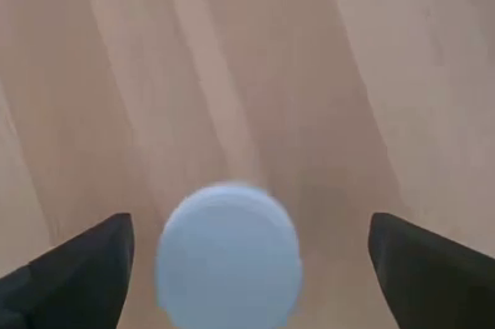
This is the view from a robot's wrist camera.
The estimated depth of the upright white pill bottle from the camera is 9 cm.
